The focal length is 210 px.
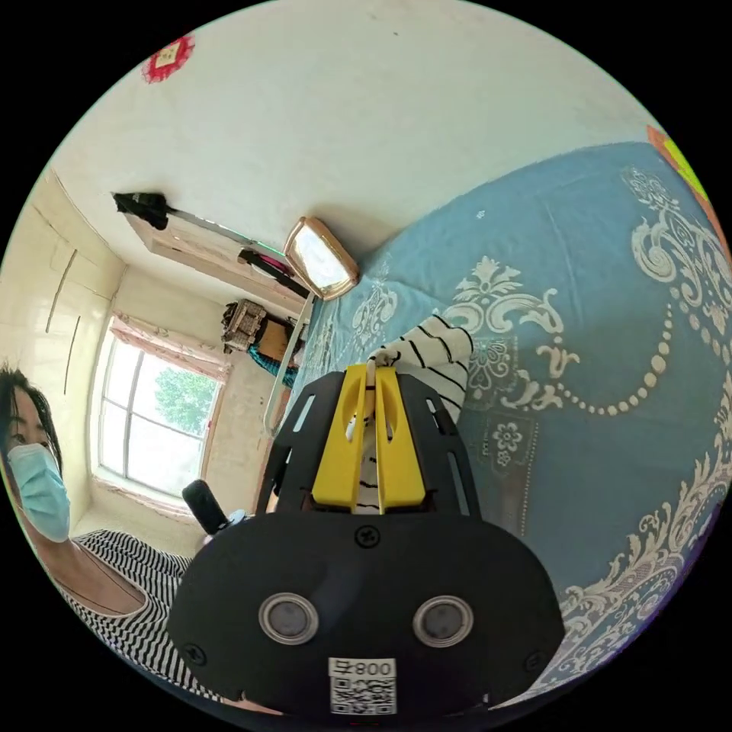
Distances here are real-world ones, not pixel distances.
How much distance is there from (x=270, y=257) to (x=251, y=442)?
3.49 m

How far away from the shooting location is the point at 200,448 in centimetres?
311.3

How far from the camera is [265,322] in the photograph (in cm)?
285.7

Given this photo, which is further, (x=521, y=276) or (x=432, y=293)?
(x=432, y=293)

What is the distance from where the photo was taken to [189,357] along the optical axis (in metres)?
2.85

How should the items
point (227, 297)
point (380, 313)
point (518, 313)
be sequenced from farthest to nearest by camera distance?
point (227, 297) → point (380, 313) → point (518, 313)

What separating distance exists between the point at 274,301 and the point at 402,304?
2358 mm

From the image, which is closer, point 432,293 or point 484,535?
point 484,535

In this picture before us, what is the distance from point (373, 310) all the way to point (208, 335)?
11.837 ft

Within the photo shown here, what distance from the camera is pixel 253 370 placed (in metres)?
3.60

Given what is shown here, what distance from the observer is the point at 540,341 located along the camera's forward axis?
0.921 feet

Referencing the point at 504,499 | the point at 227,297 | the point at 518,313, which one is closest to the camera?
the point at 504,499

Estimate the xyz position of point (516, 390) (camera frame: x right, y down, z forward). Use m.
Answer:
(0.234, 0.026, 0.289)

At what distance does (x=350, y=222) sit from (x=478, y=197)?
1.981 feet

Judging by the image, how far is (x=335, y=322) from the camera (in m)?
1.10

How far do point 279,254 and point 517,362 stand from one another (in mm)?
1537

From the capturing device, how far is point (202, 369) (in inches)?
117.88

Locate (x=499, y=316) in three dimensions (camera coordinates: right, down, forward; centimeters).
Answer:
(25.3, -11.3, 36.1)

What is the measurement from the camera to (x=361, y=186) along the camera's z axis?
631mm

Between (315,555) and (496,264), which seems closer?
(315,555)

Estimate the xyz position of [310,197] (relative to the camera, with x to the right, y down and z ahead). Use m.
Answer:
(-0.260, -0.787, 0.741)

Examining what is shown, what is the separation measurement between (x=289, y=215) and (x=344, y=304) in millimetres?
570

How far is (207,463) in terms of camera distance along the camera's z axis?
10.120 ft
